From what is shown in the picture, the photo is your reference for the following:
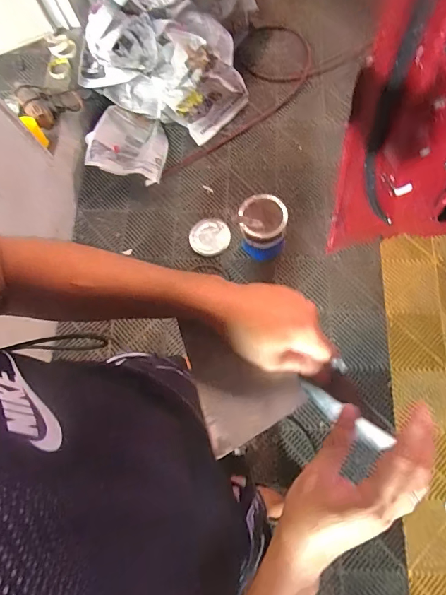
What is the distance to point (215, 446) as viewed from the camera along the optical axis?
1.239ft

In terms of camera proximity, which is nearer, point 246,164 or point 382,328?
point 382,328

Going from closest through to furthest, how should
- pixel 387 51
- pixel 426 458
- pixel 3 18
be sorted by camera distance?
1. pixel 426 458
2. pixel 387 51
3. pixel 3 18

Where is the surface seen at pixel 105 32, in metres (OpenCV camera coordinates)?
(-0.361, -0.847, 1.240)

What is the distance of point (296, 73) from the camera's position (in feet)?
5.07

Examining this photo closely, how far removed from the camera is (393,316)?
52.85 inches

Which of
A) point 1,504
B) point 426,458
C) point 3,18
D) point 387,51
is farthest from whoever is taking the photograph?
point 3,18

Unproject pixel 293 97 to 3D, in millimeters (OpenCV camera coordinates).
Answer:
(299, -823, 1539)

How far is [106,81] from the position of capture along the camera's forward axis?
1.45 metres

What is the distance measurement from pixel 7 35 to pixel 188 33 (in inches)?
23.78

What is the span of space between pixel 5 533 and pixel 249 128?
157.9cm

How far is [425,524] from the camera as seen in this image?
118.6 cm

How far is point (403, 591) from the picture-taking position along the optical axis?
3.794 feet

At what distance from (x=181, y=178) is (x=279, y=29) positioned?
2.641ft

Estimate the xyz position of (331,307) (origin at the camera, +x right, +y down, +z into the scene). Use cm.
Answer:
(40.0, 2.7, 139.5)

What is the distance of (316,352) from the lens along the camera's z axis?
36.7 cm

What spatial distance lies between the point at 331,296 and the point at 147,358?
968mm

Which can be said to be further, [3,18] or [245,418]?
[3,18]

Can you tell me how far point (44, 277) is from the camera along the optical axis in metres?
0.38

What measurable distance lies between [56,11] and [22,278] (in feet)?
4.76

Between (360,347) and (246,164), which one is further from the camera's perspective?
(246,164)

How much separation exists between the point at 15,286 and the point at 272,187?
4.199ft

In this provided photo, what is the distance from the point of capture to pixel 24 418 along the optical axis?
0.28m
